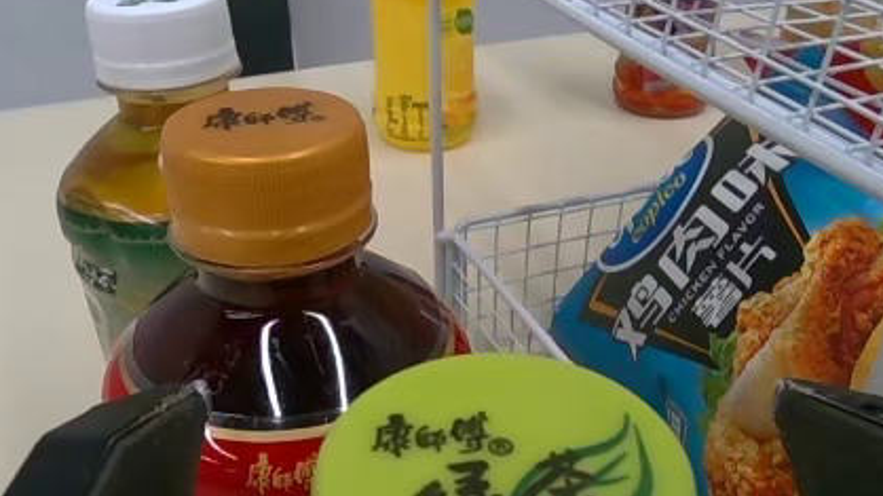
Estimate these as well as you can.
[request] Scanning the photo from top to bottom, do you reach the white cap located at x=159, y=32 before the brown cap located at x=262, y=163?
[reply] yes
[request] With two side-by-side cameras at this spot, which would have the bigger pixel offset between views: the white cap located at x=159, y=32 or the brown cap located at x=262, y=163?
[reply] the brown cap
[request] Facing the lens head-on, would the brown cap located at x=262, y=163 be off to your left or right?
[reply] right
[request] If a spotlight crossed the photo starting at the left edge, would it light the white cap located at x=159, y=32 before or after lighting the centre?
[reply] before
